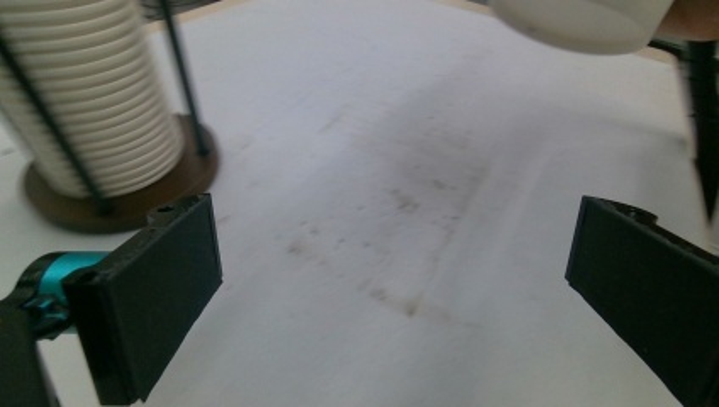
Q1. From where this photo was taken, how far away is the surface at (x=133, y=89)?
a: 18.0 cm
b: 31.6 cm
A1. a: 18.0 cm

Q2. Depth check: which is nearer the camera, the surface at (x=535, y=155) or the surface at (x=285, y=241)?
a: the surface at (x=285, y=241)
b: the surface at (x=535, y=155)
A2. a: the surface at (x=285, y=241)

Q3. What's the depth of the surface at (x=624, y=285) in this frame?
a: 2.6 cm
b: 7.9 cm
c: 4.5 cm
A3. b: 7.9 cm

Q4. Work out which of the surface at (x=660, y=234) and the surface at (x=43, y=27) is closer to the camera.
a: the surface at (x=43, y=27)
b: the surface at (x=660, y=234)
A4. b: the surface at (x=660, y=234)

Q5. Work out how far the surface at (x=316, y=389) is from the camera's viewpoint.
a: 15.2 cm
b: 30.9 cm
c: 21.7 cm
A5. a: 15.2 cm

